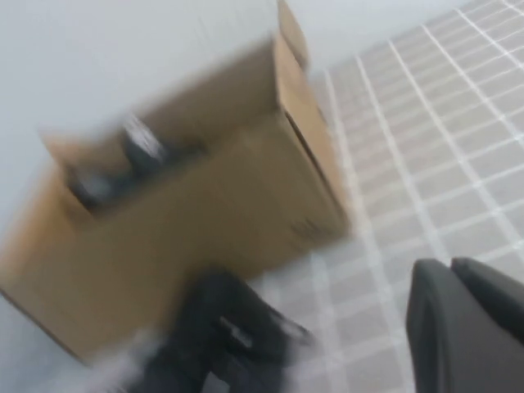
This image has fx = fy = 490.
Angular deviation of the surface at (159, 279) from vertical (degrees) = 1
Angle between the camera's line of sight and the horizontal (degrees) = 29
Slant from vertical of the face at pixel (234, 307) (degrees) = 49
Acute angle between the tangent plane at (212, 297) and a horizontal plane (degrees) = 19
